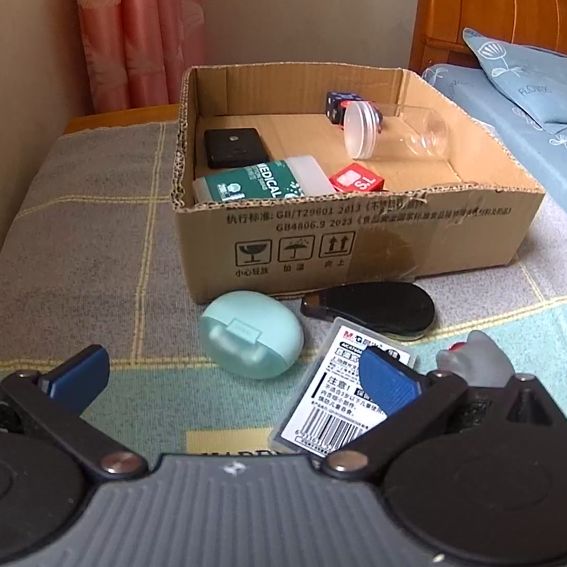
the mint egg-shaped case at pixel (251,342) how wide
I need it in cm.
5.9 cm
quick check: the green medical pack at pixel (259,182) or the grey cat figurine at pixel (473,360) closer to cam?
The grey cat figurine
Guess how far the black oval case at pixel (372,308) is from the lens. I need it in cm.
22.4 cm
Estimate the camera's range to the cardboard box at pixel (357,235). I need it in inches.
8.4 in
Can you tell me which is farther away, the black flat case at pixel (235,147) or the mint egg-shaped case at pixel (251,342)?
The black flat case
